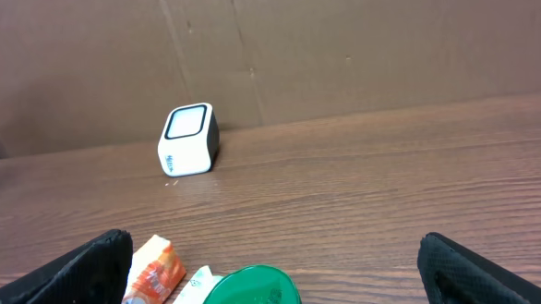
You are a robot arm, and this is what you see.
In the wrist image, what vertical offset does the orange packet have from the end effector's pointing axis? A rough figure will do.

The orange packet is 0.17 meters down.

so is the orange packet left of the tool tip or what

yes

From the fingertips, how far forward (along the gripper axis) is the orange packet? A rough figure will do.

0.14 meters from the fingertips.

